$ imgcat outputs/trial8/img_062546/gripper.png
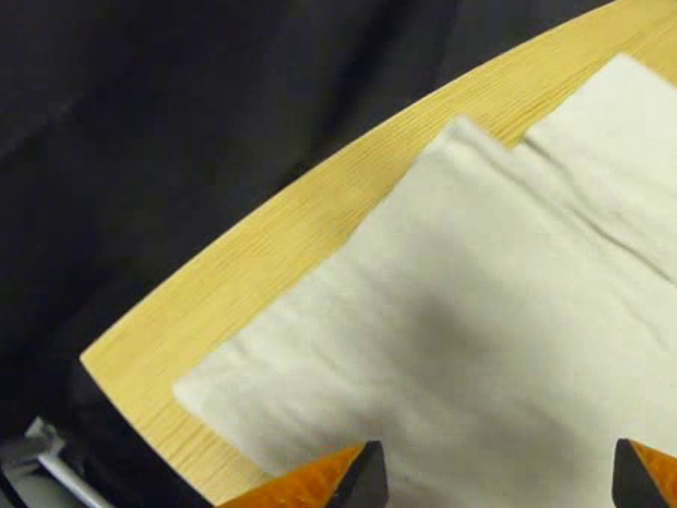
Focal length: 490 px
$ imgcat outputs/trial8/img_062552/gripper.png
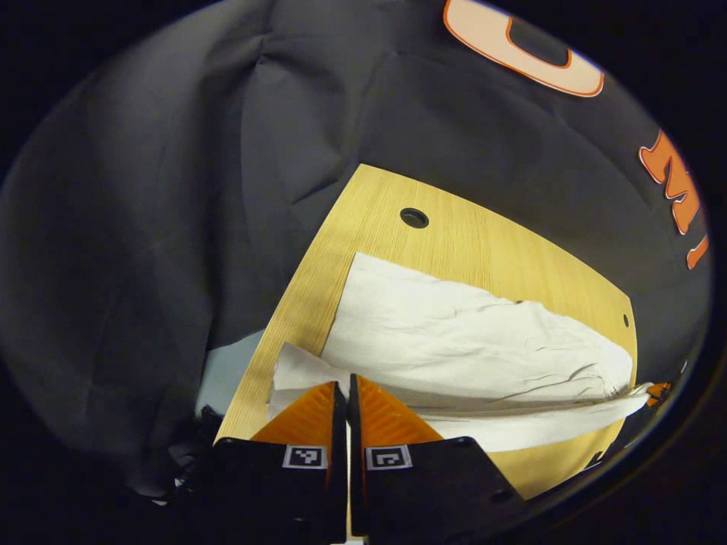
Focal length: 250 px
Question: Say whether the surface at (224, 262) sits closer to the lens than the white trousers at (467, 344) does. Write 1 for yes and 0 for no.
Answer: 0

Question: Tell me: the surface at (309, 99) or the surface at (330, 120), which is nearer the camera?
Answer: surface at (309, 99)

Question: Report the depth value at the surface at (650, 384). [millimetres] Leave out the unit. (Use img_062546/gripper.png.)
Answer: 229

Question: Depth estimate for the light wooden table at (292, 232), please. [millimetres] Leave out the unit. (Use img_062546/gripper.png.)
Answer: 294

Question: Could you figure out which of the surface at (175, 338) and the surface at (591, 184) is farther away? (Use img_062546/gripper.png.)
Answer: surface at (591, 184)

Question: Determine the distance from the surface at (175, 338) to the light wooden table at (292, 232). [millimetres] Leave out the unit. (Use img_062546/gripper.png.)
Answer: 101

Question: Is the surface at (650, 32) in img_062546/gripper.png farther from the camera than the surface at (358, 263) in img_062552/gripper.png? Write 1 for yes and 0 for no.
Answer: 1

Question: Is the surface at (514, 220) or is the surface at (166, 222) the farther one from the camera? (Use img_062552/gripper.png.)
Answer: surface at (514, 220)

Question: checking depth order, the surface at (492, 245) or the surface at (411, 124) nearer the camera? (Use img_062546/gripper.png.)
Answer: surface at (492, 245)

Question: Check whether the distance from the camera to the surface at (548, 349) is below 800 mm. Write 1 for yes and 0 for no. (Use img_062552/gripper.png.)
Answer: 1

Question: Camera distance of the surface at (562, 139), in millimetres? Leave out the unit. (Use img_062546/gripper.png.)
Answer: 326

